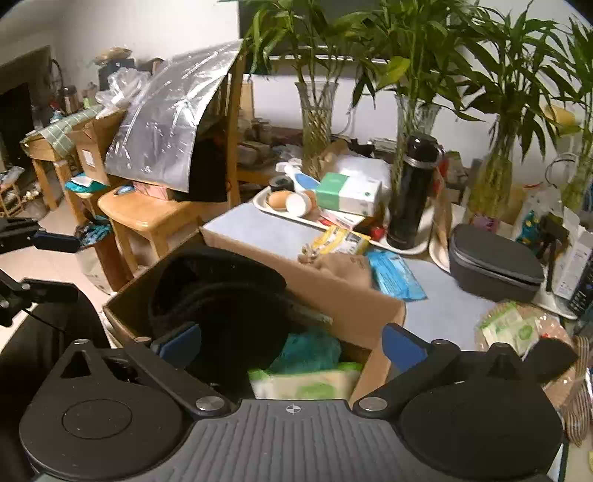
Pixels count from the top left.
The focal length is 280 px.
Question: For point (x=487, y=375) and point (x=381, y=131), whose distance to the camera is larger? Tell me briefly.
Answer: It would be point (x=381, y=131).

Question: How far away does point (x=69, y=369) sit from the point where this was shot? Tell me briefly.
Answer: The depth is 5.8 centimeters.

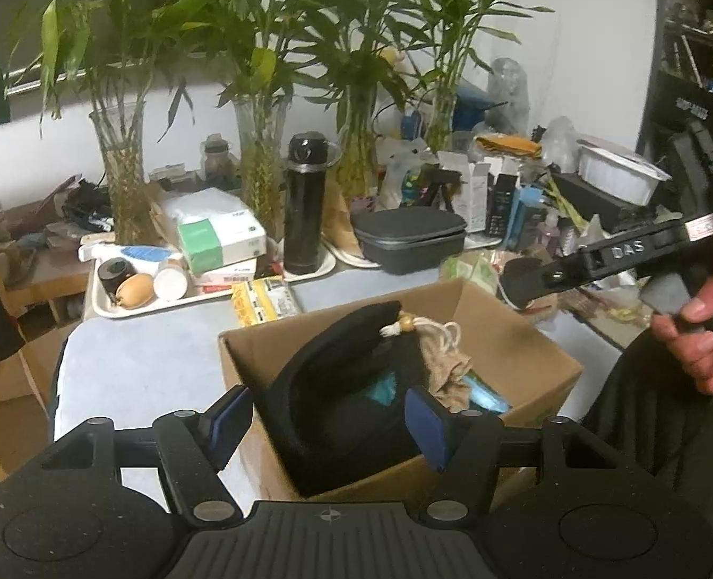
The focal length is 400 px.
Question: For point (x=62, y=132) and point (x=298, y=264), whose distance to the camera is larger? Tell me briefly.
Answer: It would be point (x=62, y=132).

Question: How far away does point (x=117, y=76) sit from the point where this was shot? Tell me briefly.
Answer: The depth is 47.4 centimeters.

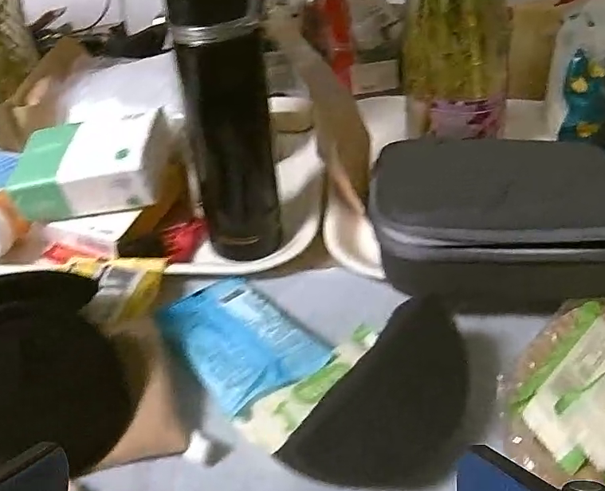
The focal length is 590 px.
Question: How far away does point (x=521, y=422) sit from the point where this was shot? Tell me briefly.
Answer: The depth is 32.9 centimeters.

